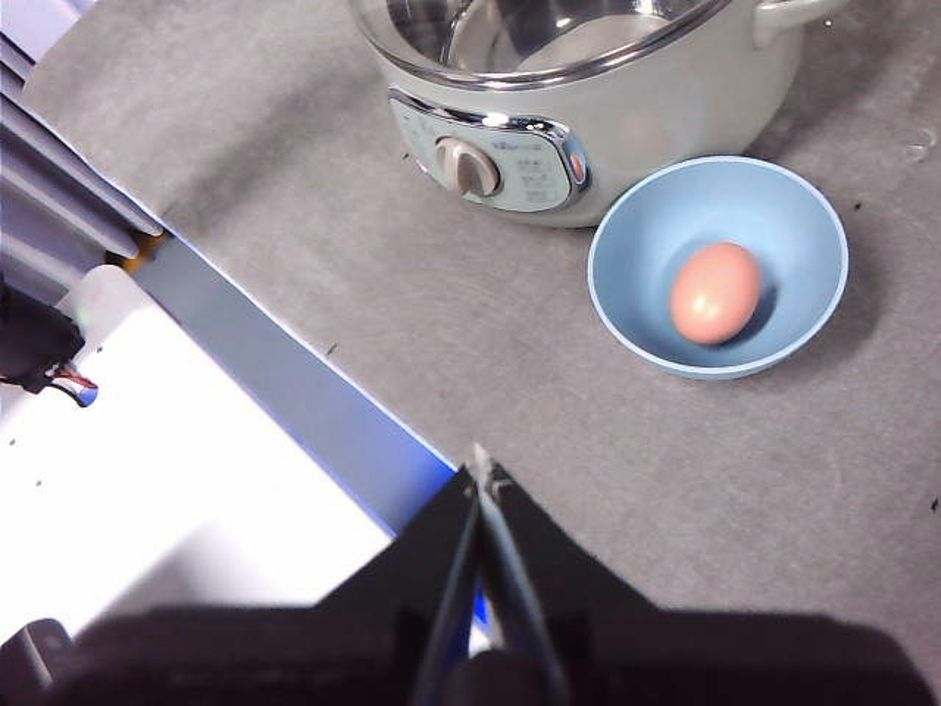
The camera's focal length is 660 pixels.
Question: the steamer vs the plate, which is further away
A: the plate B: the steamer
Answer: A

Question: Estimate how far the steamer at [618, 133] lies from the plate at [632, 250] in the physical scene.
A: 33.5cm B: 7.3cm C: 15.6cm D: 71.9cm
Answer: B

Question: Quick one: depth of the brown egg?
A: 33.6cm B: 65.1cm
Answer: A

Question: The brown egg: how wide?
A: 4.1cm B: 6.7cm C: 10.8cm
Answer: A

